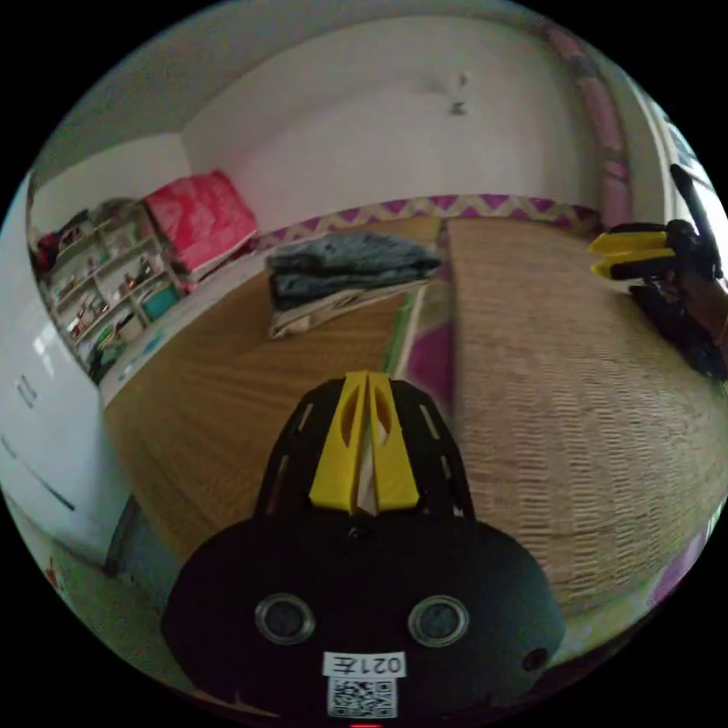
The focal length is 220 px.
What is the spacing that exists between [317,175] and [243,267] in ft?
3.534

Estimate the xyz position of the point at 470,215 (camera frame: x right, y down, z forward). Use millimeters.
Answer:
(871, -1235, 1443)

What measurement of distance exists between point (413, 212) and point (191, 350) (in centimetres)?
186.7

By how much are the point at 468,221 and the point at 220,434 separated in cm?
176.4

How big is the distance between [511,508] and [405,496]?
0.640 ft

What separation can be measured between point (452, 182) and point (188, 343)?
2.048 metres

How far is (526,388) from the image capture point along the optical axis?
25.7cm

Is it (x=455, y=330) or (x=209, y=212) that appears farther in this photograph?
(x=209, y=212)

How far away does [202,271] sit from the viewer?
68.27 inches

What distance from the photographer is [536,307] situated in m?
0.392

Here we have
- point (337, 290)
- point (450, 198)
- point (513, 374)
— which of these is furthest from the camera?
point (450, 198)

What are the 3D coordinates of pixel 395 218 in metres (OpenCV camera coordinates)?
(0.268, -1.267, 1.662)

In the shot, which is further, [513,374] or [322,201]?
[322,201]

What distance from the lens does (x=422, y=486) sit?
2.48 inches

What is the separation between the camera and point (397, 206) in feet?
5.243

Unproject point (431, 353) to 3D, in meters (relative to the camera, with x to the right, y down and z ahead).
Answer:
(0.118, -0.020, 0.373)

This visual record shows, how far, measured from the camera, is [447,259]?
0.705 metres

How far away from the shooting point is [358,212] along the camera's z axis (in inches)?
67.27

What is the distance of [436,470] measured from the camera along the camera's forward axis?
0.221 ft

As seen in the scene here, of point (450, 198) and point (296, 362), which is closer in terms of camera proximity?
point (296, 362)

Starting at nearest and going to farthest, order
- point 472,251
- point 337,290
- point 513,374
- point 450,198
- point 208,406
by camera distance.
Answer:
point 513,374, point 208,406, point 337,290, point 472,251, point 450,198

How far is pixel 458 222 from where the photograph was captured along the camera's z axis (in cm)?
124.6

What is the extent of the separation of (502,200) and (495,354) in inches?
73.00
